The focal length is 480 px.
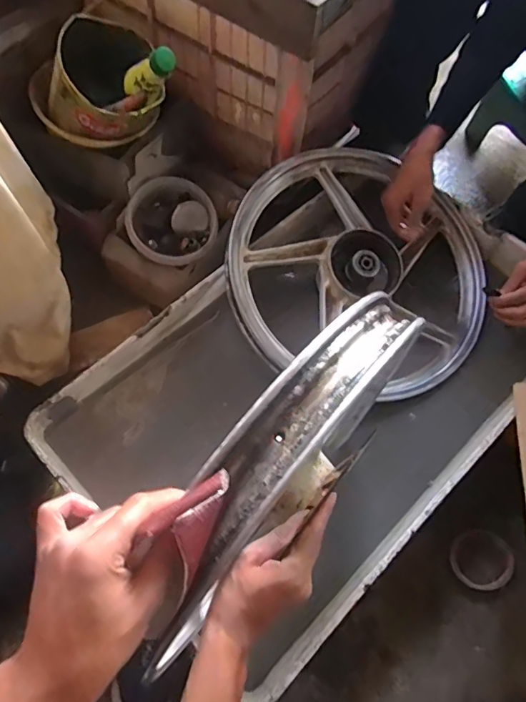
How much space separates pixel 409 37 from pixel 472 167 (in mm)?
313

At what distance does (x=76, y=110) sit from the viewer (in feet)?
2.35

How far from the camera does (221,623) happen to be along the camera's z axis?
0.41 metres

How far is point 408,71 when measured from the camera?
3.020 feet

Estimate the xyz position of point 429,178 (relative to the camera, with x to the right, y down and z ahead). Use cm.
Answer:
(26.5, -27.5, 76.7)

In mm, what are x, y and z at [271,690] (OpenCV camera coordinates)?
(10, 388, 550)

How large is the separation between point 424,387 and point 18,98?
0.81m

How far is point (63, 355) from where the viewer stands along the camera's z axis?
0.80 m

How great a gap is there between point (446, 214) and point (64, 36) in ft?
2.21

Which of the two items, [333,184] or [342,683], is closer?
[342,683]

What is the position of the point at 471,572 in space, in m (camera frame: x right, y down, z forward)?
(0.302, 0.321, 0.696)

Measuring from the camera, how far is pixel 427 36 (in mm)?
879

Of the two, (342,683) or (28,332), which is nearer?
(342,683)

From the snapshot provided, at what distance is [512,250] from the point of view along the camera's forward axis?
0.82 meters

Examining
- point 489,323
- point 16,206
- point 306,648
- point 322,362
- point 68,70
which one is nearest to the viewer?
point 322,362

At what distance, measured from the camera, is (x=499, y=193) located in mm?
1048

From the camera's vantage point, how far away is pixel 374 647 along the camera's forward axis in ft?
2.21

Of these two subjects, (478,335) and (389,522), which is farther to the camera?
(478,335)

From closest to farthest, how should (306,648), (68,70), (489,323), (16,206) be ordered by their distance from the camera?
1. (306,648)
2. (16,206)
3. (68,70)
4. (489,323)

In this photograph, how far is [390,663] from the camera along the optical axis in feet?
2.15

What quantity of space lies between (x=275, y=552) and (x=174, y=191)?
2.039 feet

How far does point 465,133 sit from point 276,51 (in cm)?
56.9

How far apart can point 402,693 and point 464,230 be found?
0.73 meters
